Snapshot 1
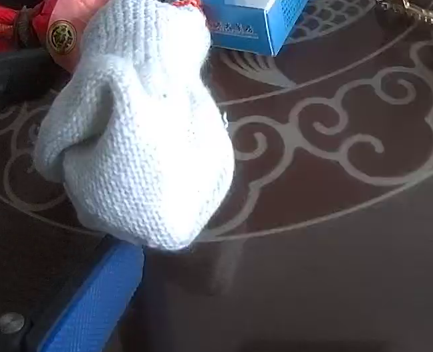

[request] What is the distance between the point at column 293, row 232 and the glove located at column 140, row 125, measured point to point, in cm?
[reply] 6.4 cm.
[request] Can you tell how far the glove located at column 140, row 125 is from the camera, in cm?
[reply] 9.7 cm.
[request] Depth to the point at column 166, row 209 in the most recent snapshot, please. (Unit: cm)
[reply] 10.2 cm.
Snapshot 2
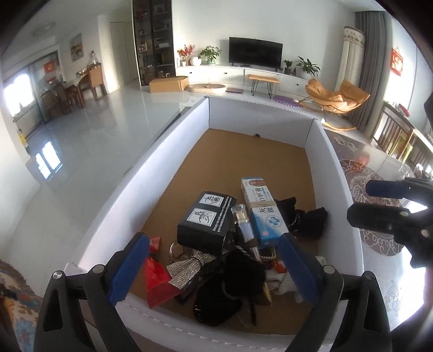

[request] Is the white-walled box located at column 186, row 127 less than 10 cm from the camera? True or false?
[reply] False.
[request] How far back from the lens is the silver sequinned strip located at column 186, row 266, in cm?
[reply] 16.9 cm.
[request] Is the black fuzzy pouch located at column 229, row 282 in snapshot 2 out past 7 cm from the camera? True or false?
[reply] True.
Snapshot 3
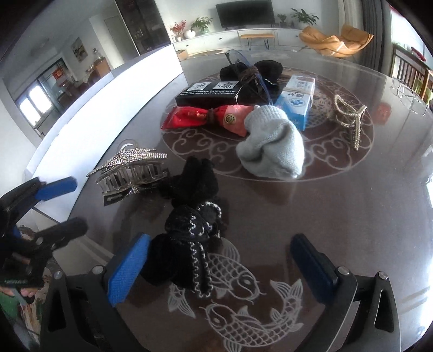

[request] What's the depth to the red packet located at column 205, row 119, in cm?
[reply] 21.3 cm.
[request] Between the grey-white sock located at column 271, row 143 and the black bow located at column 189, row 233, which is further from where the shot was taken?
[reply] The grey-white sock.
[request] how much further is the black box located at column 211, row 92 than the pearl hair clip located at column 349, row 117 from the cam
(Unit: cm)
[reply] 5.8 cm.
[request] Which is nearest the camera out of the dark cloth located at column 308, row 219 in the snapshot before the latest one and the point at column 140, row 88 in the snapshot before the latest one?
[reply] The dark cloth located at column 308, row 219 in the snapshot before the latest one.
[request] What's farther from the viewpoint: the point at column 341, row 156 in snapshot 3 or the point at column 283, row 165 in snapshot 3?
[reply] The point at column 341, row 156 in snapshot 3.
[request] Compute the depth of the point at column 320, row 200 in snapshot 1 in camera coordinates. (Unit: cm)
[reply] 13.6 cm.
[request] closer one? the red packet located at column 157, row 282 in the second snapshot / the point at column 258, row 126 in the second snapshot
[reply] The red packet located at column 157, row 282 in the second snapshot.
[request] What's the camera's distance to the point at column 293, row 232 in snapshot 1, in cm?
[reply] 13.3 cm.
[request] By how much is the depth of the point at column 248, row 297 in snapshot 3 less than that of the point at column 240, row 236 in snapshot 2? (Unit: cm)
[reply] 8.2 cm.
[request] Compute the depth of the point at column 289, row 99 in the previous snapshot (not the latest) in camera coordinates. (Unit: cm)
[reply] 220.3 cm.
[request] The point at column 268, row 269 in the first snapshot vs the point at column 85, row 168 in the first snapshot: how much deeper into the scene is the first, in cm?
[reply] 3.1 cm.
